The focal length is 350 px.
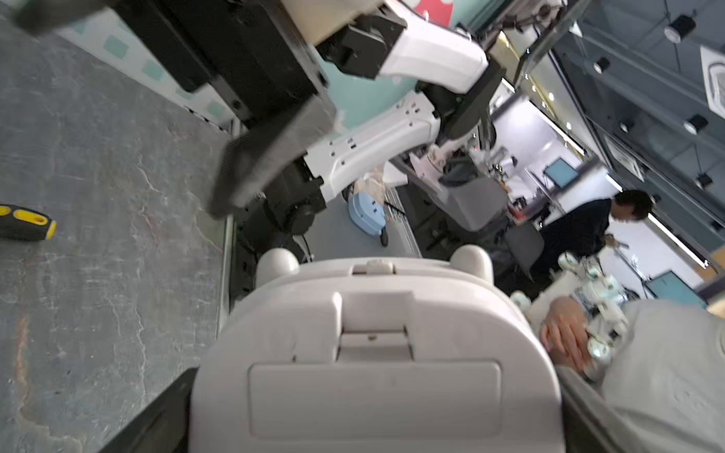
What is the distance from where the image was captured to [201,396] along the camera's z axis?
0.09 meters

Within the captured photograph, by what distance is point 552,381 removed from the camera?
89 mm

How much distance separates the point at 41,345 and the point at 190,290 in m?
0.14

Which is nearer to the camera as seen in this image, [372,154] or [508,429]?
[508,429]

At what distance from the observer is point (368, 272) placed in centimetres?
10.5

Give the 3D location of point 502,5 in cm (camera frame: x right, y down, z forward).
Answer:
(27.9, -41.4, 65.4)

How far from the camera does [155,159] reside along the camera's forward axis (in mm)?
495

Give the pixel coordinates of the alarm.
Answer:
(375, 378)

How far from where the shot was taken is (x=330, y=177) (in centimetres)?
48.7

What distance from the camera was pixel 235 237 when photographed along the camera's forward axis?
0.51 m

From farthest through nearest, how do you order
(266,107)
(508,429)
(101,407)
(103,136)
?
(103,136)
(101,407)
(266,107)
(508,429)

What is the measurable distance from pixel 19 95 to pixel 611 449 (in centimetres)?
58.2

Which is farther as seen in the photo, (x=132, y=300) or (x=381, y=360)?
(x=132, y=300)

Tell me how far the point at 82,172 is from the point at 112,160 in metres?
0.04

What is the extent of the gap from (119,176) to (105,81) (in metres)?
0.18

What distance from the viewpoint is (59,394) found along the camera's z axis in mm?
289

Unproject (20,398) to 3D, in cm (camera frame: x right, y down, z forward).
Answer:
(-25.0, 11.7, 27.2)

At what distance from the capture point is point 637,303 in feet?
2.67
